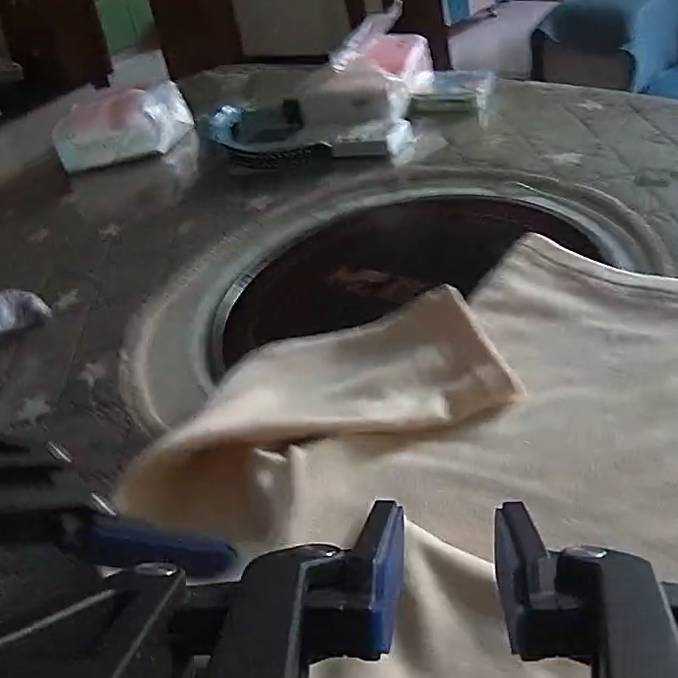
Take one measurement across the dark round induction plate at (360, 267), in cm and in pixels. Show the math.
Physical size ~ 23.1 cm
Edge pixels: (217, 312), (559, 214)
Size in the image = sqrt((559 - 217)**2 + (312 - 214)**2) = 356 px
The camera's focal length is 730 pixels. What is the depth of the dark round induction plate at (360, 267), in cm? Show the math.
Distance from the camera = focal length * physical size / size in the image = 730 * 23.1 / 356 = 47.4 cm
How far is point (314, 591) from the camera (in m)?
0.094
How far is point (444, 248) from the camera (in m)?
0.464
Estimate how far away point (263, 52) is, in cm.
282.7
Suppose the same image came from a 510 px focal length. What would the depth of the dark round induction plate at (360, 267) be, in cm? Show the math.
Distance from the camera = focal length * physical size / size in the image = 510 * 23.1 / 356 = 33.1 cm
